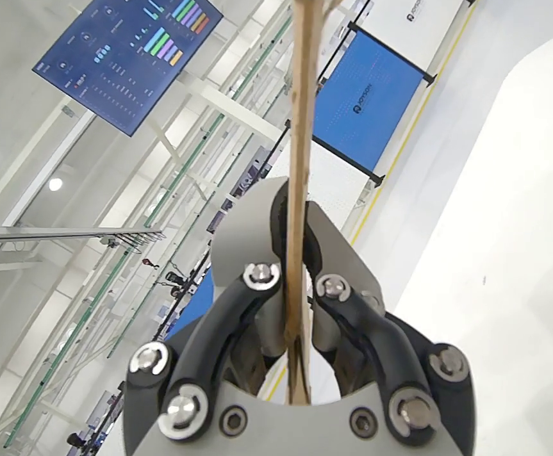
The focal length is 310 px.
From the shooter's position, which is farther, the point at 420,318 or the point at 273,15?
the point at 273,15

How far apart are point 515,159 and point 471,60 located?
290.5 cm

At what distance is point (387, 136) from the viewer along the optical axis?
3.16 meters

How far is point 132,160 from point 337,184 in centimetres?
354.3

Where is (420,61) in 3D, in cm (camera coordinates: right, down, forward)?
(161.3, -186.4, 319.1)

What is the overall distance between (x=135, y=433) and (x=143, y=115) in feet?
10.47

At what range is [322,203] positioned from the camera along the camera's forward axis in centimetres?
309.8

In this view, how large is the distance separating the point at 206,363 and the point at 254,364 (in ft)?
0.08

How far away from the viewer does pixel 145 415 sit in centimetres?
6.8

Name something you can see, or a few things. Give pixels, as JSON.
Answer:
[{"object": "carton", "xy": [302, 56]}]

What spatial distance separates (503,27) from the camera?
218.3 centimetres

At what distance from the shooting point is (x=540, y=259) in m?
0.28

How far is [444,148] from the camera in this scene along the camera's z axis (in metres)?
2.15

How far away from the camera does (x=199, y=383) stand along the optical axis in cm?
6.9

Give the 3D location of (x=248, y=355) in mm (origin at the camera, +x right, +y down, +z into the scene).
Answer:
(-8, 36, 89)

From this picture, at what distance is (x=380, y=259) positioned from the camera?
2.22 meters
